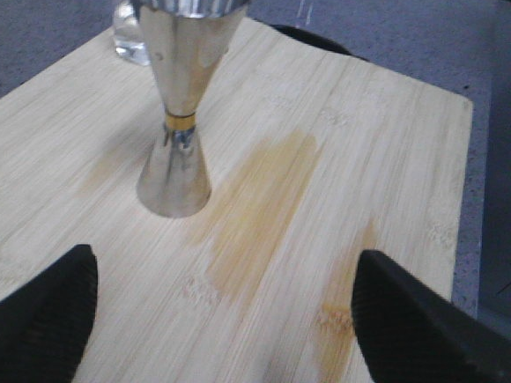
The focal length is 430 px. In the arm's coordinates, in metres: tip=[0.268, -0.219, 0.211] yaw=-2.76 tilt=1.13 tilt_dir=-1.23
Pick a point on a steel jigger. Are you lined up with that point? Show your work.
Steel jigger: pixel (183, 92)
Where the gripper would land, going straight down: (205, 378)
Error right in the image ~ -0.018 m
Error up in the image ~ 0.087 m
Image right, in the arm's axes = (cos(yaw), sin(yaw)) = (cos(-2.76), sin(-2.76)) = (-0.928, -0.372)
Image up, in the arm's axes = (-sin(yaw), cos(yaw)) = (0.372, -0.928)
Move = error right * image right + error up * image up = -0.018 * (-0.928, -0.372) + 0.087 * (0.372, -0.928) = (0.049, -0.074) m
Target = tip + move = (0.268, -0.219) + (0.049, -0.074) = (0.317, -0.293) m
Length of the move = sqrt(0.049**2 + (-0.074)**2) = 0.089 m
Lined up (within 0.02 m)? 0.089 >= 0.02, so no
